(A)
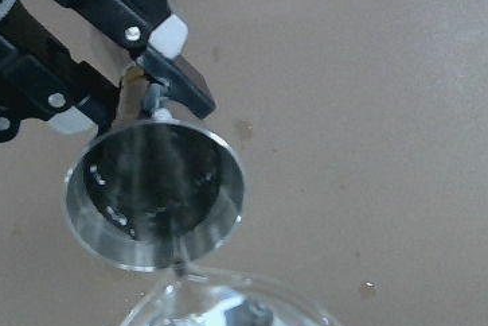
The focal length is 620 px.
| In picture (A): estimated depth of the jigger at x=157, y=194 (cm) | 17 |
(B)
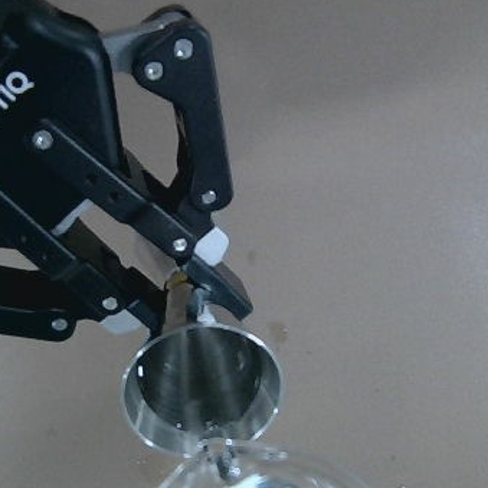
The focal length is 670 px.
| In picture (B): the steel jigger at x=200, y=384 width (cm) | 5 |
